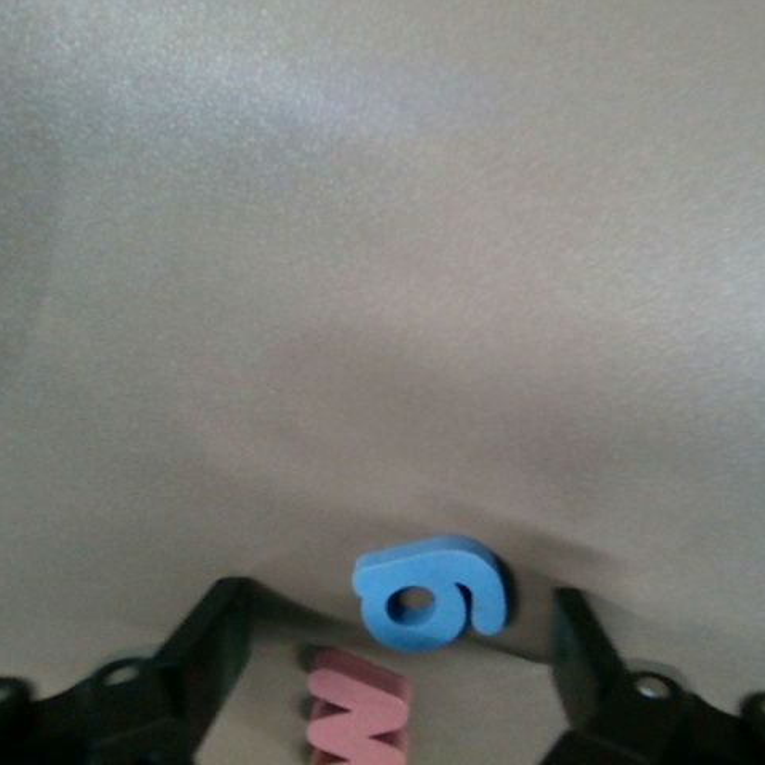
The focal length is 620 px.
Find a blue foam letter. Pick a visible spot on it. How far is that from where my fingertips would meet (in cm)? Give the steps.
Where the fingertips would meet: pixel (398, 622), depth ~ 16.4 cm
Blue foam letter: pixel (452, 566), depth ~ 13.8 cm
Forward = object depth - fingertip depth = 13.8 - 16.4 = -2.6 cm
Right of the fingertips ~ 1.4 cm
Down from the fingertips ~ -2.3 cm
Total distance = sqrt(forward**2 + right**2 + down**2) = sqrt((-2.6)**2 + 1.4**2 + (-2.3)**2) = 3.7 cm
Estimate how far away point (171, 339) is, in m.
0.136
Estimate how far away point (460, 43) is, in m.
0.122
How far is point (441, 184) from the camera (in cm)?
12.8
